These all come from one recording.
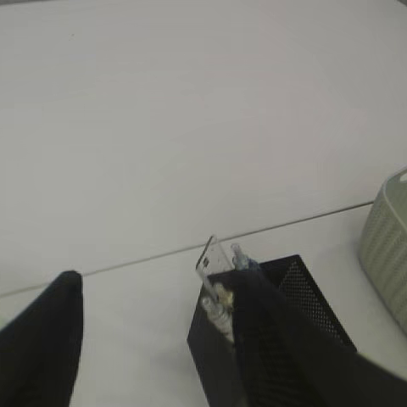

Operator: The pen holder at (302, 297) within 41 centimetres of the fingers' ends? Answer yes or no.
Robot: yes
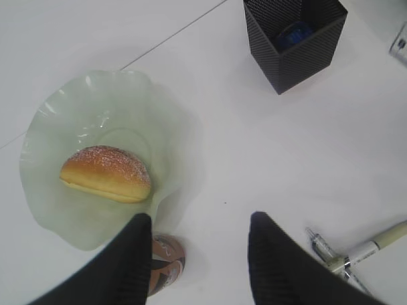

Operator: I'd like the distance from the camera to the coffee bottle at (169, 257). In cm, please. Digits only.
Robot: 34.1
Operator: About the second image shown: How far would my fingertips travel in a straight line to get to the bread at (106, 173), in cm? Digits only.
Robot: 27.6
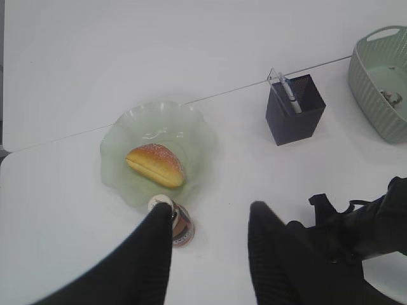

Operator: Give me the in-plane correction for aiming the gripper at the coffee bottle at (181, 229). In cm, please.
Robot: 3.7 to the left / 21.2 down
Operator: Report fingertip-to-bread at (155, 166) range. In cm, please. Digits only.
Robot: 43.6
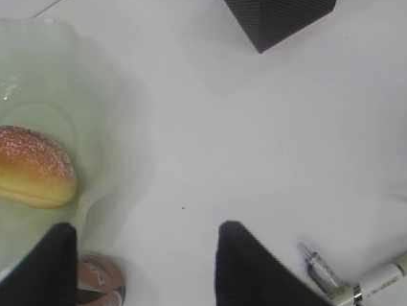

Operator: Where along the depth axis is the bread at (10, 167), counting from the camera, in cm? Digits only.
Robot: 37.7
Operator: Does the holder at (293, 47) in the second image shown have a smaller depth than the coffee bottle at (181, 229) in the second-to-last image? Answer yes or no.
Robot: yes
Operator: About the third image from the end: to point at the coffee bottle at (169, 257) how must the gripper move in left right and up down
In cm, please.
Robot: 2.8 to the left / 15.3 down
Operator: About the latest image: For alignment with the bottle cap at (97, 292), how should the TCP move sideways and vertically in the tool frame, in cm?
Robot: 3.1 to the left / 14.9 down
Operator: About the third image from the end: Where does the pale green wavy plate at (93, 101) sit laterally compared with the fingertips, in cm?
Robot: 13.7 to the left
